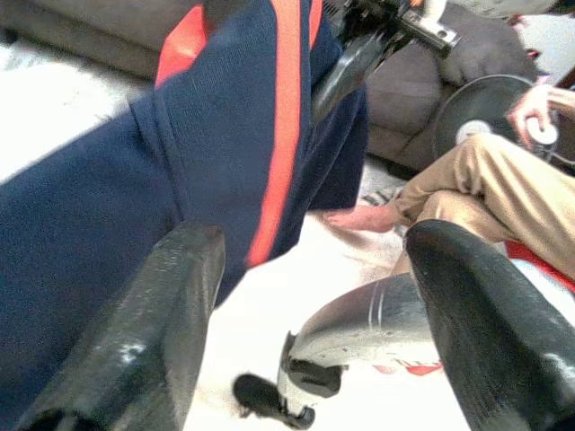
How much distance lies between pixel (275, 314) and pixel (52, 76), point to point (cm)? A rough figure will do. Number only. 104
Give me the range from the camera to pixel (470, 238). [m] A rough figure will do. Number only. 0.08
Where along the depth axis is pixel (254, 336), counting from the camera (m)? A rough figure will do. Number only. 0.85
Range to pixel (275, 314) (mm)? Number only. 891
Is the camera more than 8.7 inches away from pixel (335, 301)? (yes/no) yes
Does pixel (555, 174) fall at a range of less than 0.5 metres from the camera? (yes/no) no
